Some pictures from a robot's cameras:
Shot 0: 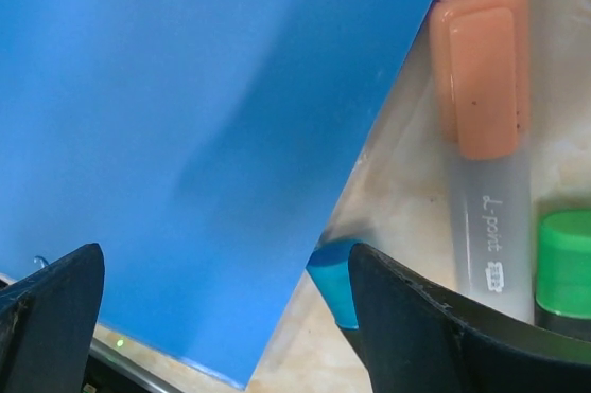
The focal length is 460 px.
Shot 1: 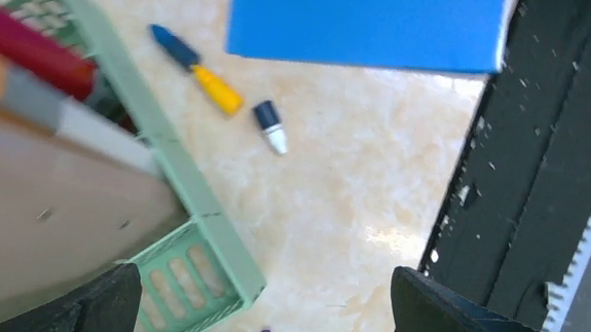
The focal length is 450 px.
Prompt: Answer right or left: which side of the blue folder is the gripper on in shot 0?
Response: right

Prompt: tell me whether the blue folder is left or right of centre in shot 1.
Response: right

